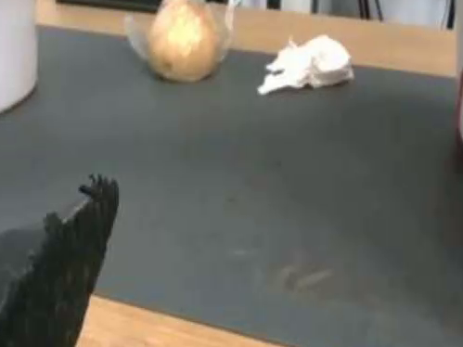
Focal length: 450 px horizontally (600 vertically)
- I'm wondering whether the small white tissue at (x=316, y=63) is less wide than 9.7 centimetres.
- yes
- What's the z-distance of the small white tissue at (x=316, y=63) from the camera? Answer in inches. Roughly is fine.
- Approximately 19 inches.
